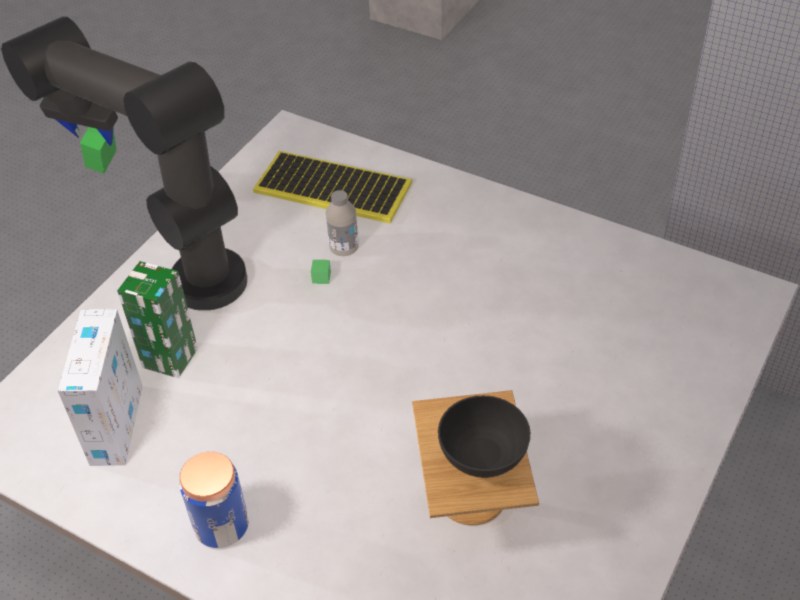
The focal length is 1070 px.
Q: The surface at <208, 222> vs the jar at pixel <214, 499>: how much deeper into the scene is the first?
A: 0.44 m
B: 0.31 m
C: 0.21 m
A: B
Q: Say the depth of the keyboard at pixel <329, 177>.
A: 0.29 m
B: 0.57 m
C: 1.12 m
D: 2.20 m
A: D
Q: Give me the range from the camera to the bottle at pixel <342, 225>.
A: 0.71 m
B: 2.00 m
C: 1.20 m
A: B
